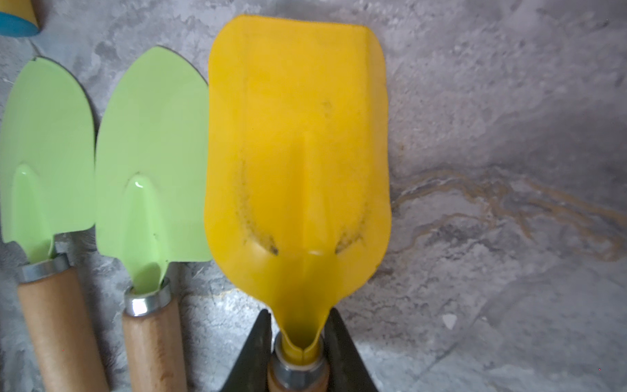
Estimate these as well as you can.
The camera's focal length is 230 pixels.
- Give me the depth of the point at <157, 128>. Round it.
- Close to 11 centimetres.
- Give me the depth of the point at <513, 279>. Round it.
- Close to 9 centimetres.
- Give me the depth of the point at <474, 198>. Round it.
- Close to 9 centimetres.
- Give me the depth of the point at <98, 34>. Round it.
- Close to 11 centimetres.
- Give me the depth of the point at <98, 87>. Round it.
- Close to 12 centimetres.
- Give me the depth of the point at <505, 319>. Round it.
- Close to 9 centimetres.
